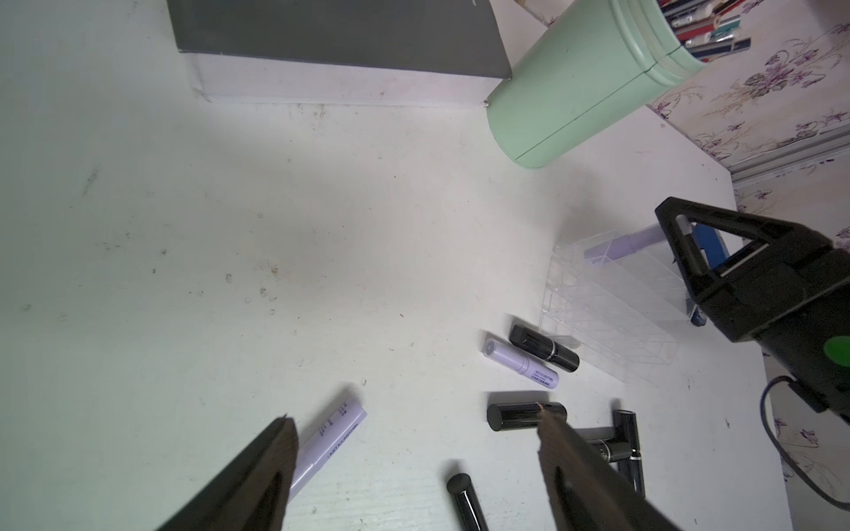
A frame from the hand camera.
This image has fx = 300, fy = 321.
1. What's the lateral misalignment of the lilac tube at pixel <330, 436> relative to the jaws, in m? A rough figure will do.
0.06 m to the left or so.
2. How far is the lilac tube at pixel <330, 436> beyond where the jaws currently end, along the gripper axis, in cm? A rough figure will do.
Estimated 6 cm.
